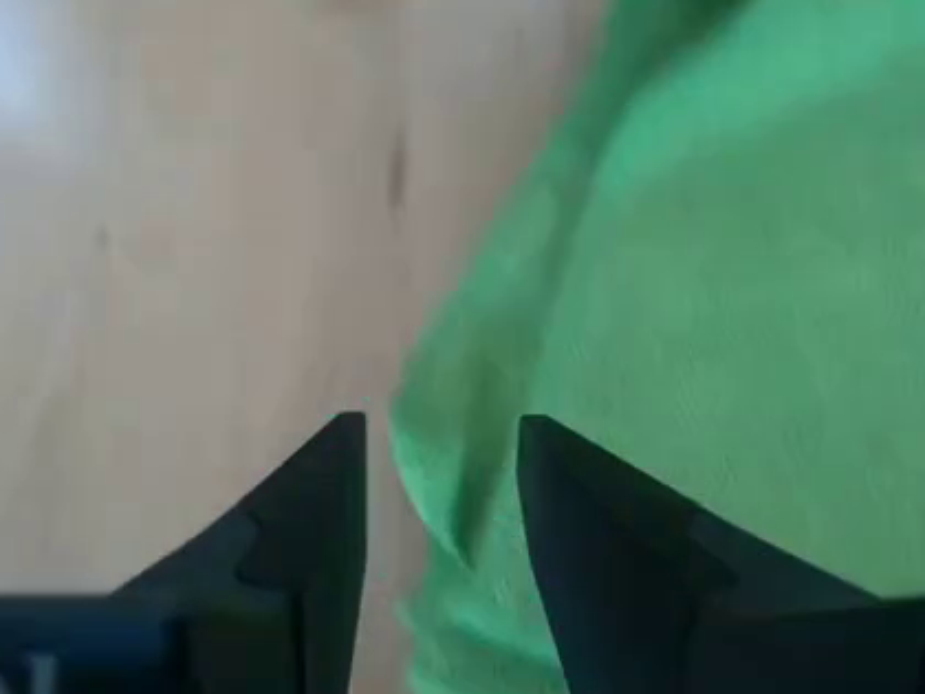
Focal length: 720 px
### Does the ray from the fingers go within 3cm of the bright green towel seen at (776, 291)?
Nope.

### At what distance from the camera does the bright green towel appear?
16.4cm or so.

